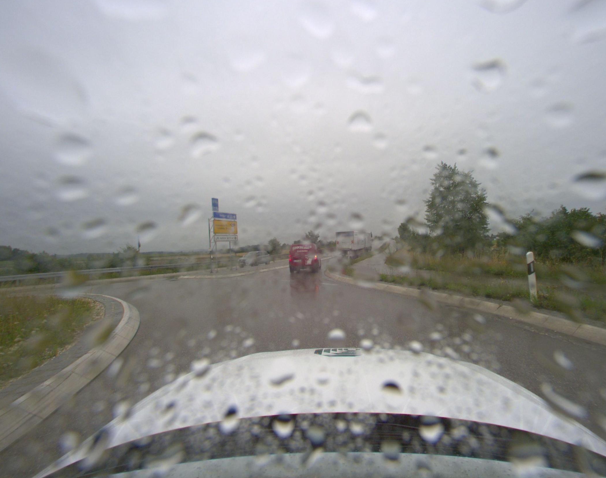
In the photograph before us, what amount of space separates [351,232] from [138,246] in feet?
77.4

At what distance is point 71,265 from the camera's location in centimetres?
2835

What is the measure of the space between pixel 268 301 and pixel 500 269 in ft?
27.3

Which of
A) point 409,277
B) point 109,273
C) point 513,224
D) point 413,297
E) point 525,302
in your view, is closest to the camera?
point 525,302

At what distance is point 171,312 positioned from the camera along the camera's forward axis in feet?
25.0

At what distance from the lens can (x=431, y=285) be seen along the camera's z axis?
7.93 meters

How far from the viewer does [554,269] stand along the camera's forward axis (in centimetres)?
803

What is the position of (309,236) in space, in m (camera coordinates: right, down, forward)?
(1.82, -0.49, 62.99)

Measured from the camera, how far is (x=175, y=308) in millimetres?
7887

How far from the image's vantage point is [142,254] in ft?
98.0

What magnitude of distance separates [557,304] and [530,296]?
0.45 m

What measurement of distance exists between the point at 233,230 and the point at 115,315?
15651mm

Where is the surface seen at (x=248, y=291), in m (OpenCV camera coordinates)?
(-1.94, 1.91, 10.67)

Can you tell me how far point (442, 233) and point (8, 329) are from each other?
18.0 metres

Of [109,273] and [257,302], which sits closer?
[257,302]

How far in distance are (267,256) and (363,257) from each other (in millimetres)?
10562

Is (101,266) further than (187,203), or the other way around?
(101,266)

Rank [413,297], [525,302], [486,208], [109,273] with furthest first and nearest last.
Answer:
1. [109,273]
2. [486,208]
3. [413,297]
4. [525,302]

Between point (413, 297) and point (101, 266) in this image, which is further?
point (101, 266)

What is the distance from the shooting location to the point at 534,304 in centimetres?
518

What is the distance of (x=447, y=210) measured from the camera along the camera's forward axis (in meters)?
15.8

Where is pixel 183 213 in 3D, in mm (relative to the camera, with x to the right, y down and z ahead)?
(-7986, -1685, 20187)

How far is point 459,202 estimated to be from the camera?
1591cm
